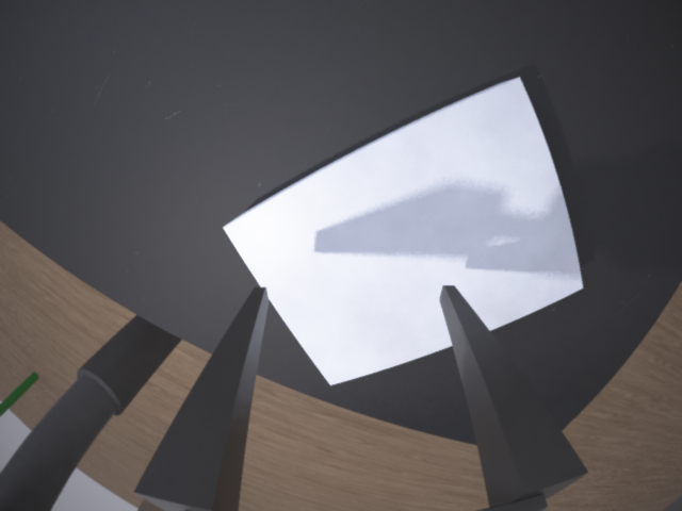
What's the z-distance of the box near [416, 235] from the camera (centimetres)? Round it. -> ~19 cm
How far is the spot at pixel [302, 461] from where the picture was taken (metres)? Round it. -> ~1.45 m
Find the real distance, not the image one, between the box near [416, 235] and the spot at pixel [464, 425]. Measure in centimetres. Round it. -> ~23 cm
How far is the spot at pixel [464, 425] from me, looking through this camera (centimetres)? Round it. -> ~30 cm
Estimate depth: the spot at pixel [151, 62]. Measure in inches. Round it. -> ~8 in
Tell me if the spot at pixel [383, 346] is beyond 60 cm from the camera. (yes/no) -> No
